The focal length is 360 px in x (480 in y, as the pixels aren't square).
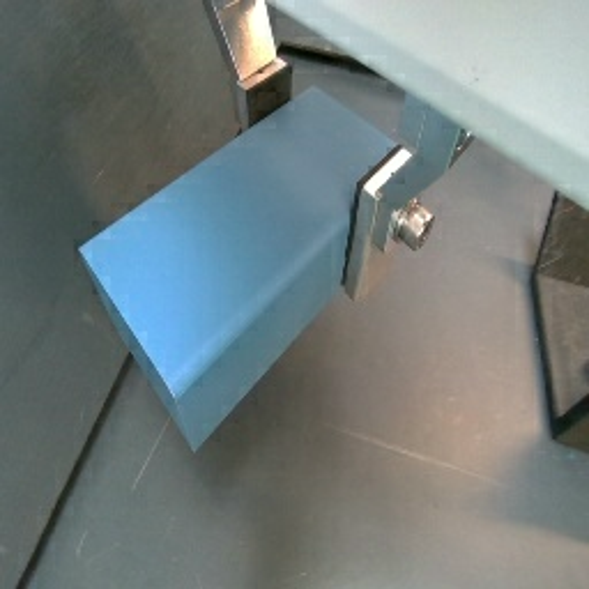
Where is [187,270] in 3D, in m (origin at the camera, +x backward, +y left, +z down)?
(-0.108, 0.030, -0.006)

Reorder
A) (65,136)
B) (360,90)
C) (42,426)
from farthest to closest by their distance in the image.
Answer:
(360,90) > (65,136) > (42,426)

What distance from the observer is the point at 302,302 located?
0.12 m

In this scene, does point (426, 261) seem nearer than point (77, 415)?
No

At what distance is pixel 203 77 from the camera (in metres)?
0.24

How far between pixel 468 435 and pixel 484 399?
19 mm

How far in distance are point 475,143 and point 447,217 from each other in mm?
76

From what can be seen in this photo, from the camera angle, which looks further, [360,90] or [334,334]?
[360,90]

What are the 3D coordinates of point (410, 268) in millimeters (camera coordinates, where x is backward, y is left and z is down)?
(-219, -75, -13)

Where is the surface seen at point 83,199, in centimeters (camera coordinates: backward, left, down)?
(-17.0, 9.7, -3.5)

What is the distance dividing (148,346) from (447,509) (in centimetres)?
13.8

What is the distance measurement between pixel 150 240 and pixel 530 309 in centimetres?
21.0

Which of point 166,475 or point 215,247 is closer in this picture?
point 215,247

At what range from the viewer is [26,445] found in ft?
0.46

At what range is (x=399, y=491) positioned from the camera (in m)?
0.16

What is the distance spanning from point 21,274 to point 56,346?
2.6cm

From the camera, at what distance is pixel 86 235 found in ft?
0.55

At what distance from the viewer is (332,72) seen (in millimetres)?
318

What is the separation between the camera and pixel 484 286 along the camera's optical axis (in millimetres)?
216

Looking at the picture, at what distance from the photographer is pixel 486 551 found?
0.15 metres

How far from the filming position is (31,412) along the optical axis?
14.2cm

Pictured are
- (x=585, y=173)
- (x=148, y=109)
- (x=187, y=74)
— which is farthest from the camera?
(x=187, y=74)

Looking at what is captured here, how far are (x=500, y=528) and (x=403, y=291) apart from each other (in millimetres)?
99
